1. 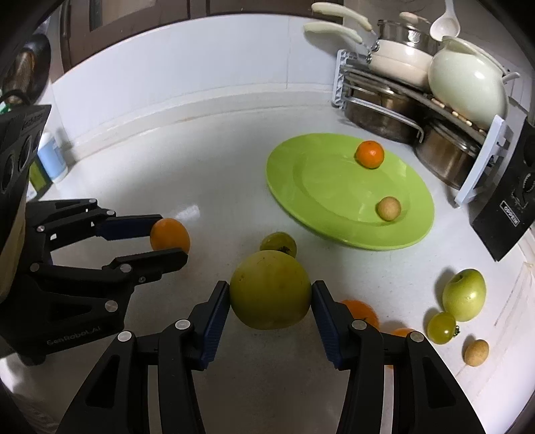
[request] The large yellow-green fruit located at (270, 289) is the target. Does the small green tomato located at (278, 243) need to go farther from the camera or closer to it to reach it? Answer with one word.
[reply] Closer.
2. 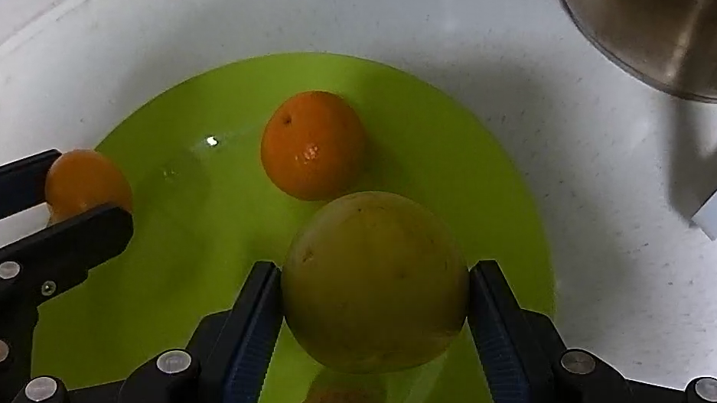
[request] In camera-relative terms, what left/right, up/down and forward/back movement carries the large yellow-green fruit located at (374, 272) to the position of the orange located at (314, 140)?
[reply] Left 0.9 in, up 1.2 in and forward 2.6 in.
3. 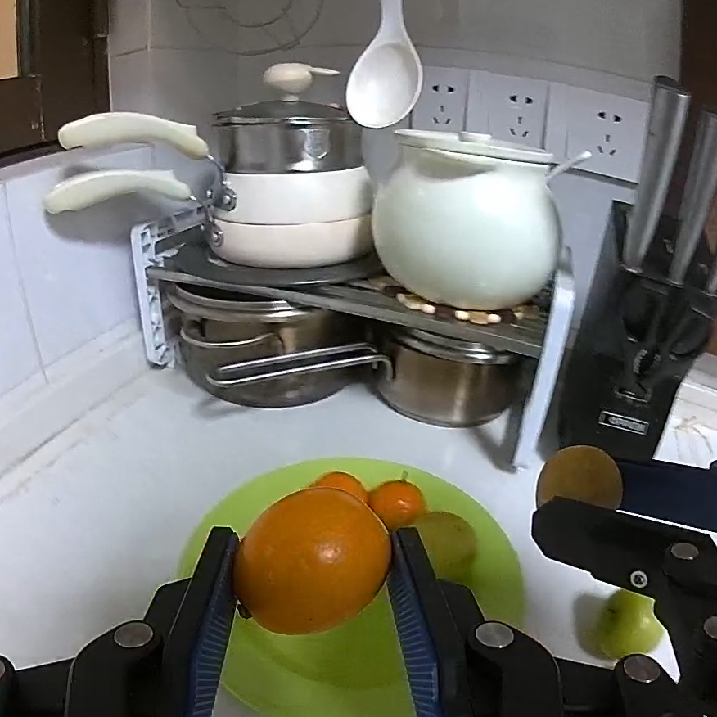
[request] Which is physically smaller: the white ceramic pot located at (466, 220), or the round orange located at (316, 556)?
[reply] The round orange.
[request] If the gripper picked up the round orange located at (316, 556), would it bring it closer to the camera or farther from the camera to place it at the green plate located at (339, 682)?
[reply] Farther.
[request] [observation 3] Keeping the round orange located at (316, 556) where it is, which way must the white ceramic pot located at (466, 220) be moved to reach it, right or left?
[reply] Left.
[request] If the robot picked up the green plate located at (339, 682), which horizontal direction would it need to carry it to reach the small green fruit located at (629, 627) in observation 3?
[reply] Right.
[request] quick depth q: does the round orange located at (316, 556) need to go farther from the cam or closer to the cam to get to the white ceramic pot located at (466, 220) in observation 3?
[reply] Farther.
